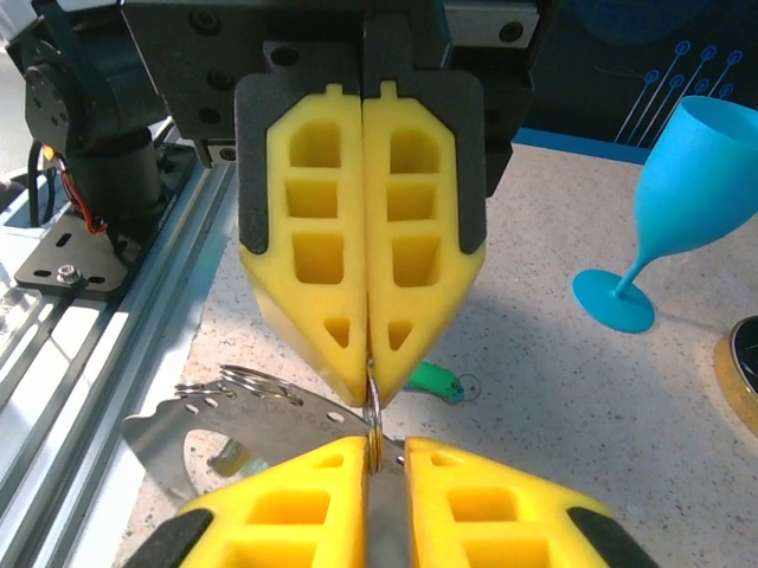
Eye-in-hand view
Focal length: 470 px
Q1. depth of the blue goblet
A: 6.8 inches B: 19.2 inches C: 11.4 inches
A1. C

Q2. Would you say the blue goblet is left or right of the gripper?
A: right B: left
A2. A

